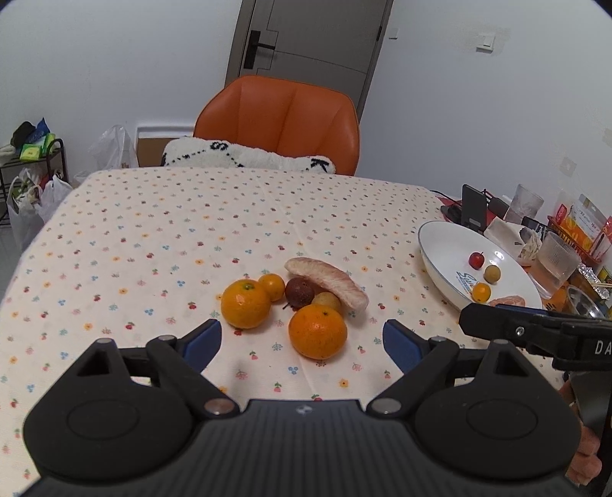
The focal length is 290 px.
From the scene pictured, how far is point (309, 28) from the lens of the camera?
1236 millimetres

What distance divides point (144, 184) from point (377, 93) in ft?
5.232

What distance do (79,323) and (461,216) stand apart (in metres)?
0.620

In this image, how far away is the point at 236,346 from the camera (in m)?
0.201

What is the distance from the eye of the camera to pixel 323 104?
72.8 cm

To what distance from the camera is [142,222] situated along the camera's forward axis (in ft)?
0.963

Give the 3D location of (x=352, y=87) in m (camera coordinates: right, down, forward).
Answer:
(0.304, -1.057, 1.547)

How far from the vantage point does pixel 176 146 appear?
26.79 inches

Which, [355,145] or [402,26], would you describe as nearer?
[355,145]

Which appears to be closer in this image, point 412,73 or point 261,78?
point 261,78

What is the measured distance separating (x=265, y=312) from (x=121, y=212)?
0.785 ft

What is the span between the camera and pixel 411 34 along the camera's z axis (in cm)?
113.1

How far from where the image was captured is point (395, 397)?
0.203 feet

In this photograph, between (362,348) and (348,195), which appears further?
(348,195)

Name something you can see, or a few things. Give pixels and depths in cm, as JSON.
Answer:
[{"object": "dotted cloth", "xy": [152, 237], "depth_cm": 27.8}, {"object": "white plate", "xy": [439, 249], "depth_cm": 36.4}]

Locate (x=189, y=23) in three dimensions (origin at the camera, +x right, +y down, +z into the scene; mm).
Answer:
(-605, -1231, 1035)

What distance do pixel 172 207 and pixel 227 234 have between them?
9.3 centimetres

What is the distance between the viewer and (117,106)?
117.7 centimetres
